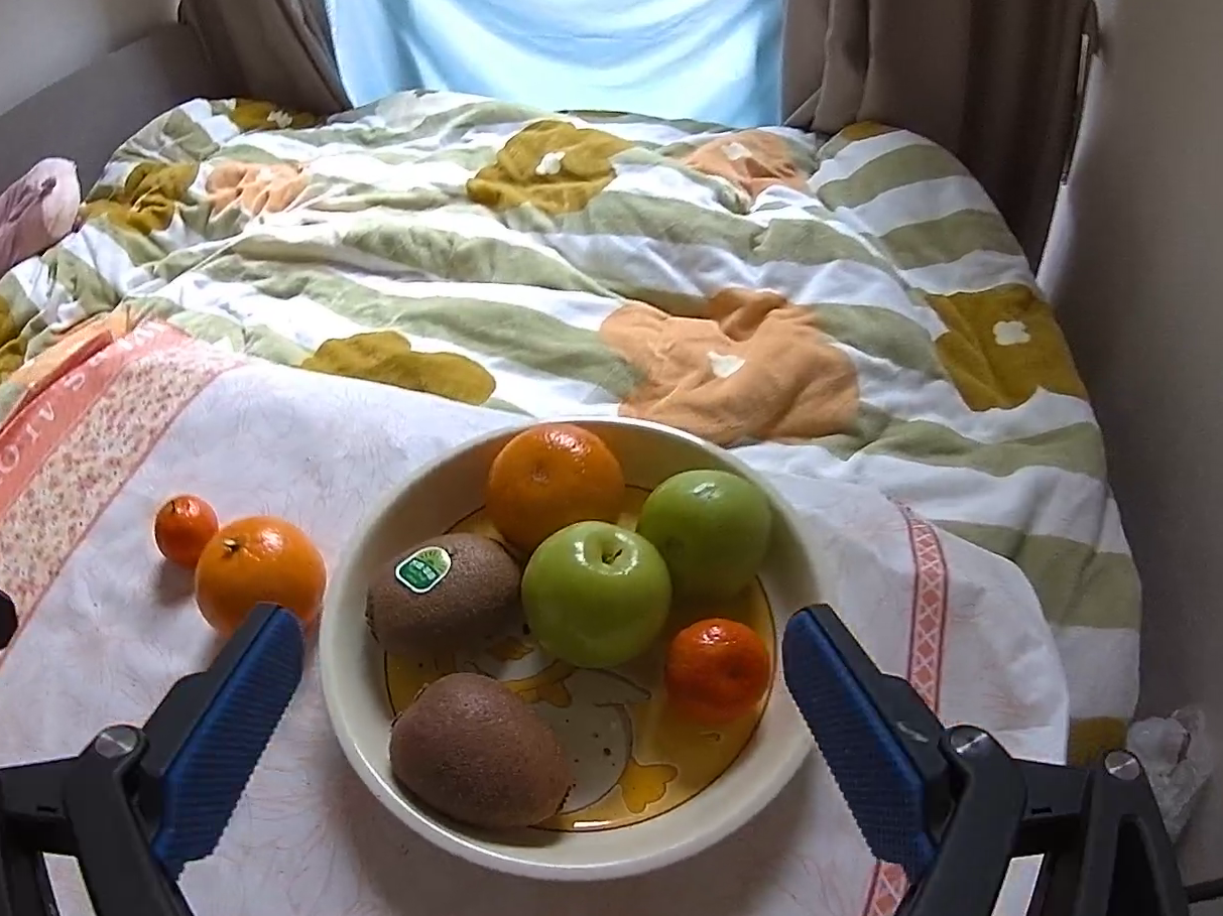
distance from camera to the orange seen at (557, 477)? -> 0.246 metres
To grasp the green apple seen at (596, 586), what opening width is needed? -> 0.053 metres
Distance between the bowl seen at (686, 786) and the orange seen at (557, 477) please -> 0.131 metres
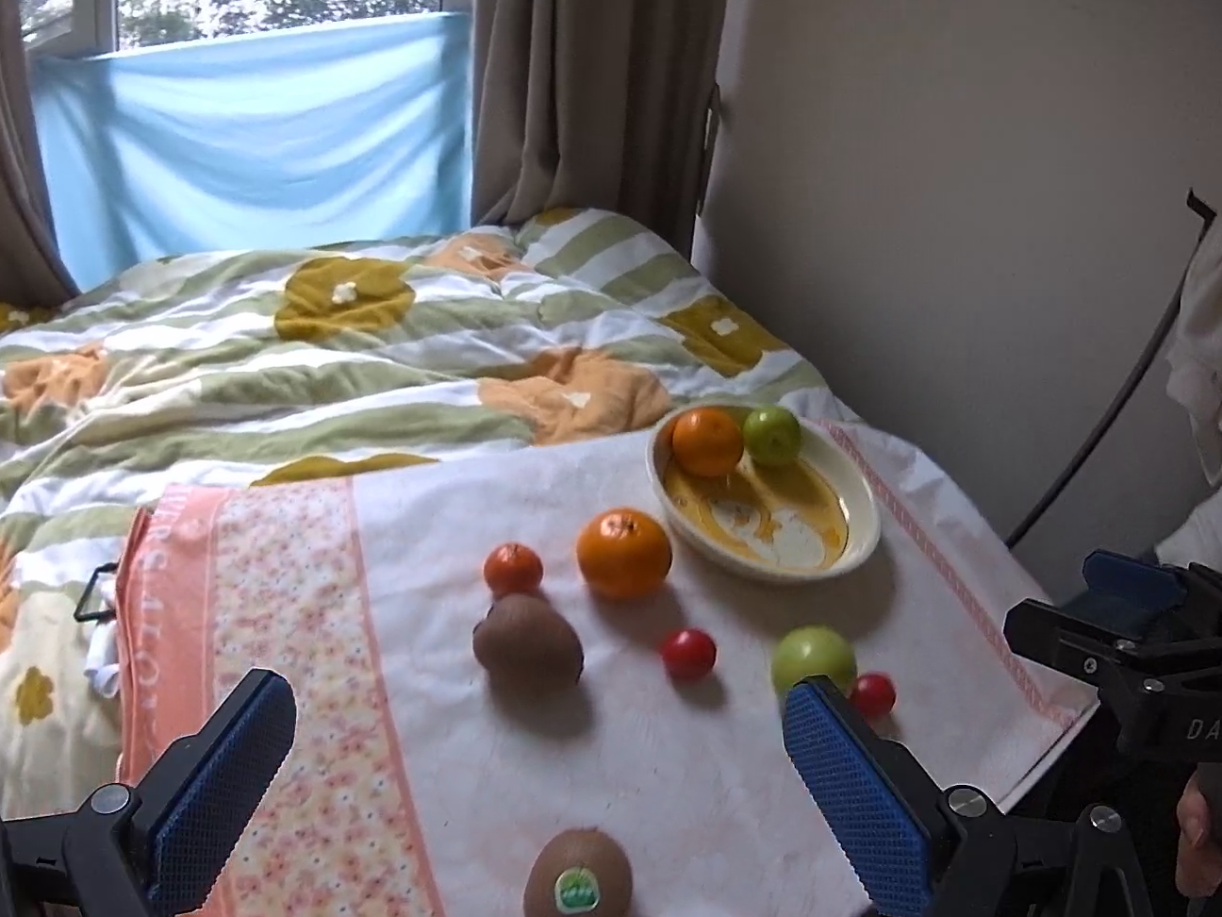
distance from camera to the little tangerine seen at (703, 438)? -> 0.433 metres
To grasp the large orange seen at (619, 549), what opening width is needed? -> 0.058 metres
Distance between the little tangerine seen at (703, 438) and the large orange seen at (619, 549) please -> 0.139 metres
